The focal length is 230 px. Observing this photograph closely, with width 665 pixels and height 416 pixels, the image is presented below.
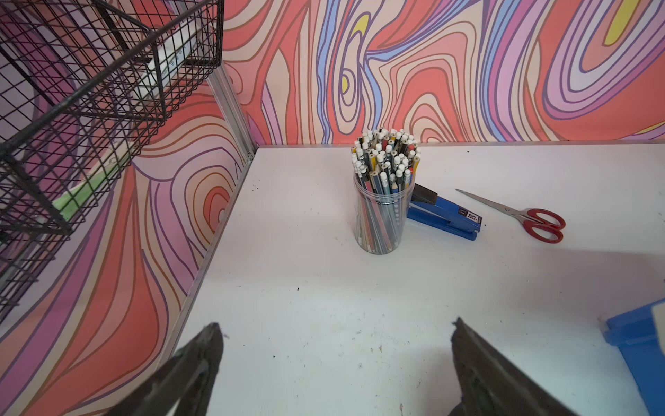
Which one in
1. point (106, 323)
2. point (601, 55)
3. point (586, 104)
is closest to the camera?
point (106, 323)

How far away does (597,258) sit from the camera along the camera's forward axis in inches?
14.67

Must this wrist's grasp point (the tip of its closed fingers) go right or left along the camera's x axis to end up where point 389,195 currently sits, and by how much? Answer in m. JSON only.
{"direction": "right", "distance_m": 0.070}

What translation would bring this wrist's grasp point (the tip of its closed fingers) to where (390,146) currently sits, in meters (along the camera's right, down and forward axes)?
(0.066, -0.114, 0.176)

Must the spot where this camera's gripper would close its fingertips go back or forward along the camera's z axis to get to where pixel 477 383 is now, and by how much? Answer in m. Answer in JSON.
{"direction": "back", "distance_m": 0.020}

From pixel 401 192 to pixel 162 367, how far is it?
0.27 meters

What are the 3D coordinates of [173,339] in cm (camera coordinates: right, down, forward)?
(-26.6, 20.9, 38.4)

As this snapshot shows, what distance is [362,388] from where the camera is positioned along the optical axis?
298mm

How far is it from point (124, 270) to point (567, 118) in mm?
875

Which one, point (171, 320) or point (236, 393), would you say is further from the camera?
point (171, 320)

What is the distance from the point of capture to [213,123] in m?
0.51

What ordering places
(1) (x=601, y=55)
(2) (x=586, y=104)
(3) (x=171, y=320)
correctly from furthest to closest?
(2) (x=586, y=104)
(1) (x=601, y=55)
(3) (x=171, y=320)

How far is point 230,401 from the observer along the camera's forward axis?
0.993 ft

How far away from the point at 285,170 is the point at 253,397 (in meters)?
0.40

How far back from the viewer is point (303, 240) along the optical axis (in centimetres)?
44.0

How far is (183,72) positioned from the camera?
243 mm

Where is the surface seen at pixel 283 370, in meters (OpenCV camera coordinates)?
(-0.070, 0.212, 0.319)

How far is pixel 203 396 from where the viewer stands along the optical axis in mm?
85

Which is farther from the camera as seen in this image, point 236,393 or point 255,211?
point 255,211

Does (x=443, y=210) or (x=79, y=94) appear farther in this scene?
(x=443, y=210)

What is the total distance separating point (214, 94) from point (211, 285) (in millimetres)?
373

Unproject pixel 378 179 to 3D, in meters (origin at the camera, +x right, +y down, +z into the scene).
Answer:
(0.052, -0.027, 0.273)

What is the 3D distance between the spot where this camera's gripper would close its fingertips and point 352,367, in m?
0.27

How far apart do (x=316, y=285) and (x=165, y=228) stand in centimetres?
26.4

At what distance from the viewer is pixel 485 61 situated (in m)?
0.46

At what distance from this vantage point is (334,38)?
452 millimetres

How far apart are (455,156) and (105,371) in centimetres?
69.3
